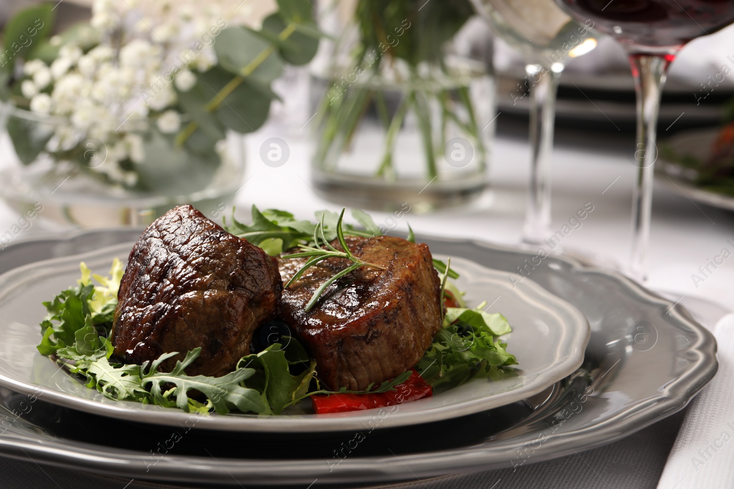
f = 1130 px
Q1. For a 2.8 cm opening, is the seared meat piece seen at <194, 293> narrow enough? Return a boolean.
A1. false

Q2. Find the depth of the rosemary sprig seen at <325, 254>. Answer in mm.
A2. 443 mm

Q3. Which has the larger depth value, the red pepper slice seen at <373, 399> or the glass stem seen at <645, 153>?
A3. the glass stem

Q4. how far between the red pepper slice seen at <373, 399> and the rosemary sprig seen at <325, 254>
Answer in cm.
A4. 6.5 cm

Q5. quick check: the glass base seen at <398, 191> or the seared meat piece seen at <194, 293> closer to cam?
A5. the seared meat piece

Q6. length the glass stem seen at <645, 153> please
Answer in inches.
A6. 4.4 in

